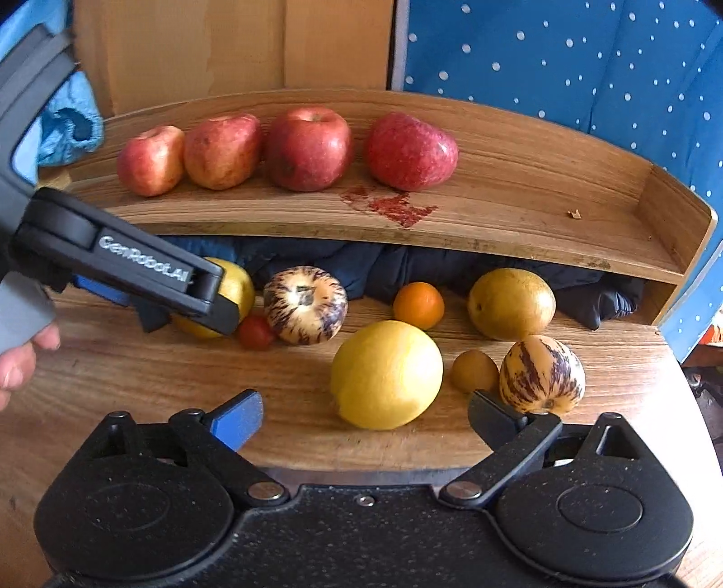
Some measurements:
A straight line from the large round yellow fruit at <387, 368> to the lemon at <237, 286> would be 0.107 meters long.
To fit around the large round yellow fruit at <387, 368>, the fingers should spread 0.058 meters.
The lemon at <237, 286> sits 0.199 meters from the camera.
